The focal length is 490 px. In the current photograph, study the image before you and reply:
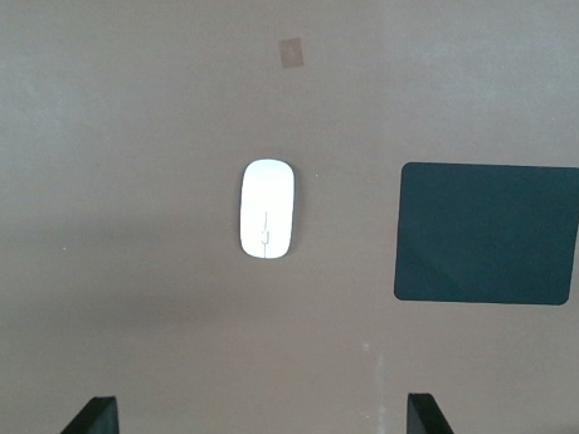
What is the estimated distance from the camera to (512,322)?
57.3cm

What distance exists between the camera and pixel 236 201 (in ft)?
1.84

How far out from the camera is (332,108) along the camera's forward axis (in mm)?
539

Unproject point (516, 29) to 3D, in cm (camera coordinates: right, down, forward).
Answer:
(24.4, -20.2, 51.8)

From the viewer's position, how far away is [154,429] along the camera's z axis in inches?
24.03

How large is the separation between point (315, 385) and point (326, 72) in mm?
369

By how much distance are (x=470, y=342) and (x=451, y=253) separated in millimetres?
114

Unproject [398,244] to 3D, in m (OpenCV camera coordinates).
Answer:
(0.126, 0.032, 0.562)

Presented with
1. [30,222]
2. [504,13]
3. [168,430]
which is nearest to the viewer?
[504,13]

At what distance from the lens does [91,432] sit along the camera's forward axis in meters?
0.13

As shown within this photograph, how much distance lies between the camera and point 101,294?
1.912ft

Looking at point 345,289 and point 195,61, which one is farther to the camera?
point 345,289

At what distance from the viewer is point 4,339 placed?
59.6 centimetres

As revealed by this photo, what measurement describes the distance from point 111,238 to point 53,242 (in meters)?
0.07

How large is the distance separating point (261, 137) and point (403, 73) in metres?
0.17

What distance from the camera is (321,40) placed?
0.53 meters

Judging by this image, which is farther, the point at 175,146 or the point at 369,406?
the point at 369,406

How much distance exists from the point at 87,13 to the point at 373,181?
0.36 m

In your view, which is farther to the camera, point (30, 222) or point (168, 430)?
point (168, 430)

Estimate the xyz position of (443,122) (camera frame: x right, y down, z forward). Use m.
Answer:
(0.171, -0.104, 0.537)

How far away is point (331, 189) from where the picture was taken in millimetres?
555

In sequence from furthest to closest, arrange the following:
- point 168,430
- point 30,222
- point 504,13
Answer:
point 168,430 → point 30,222 → point 504,13

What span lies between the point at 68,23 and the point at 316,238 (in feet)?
1.19
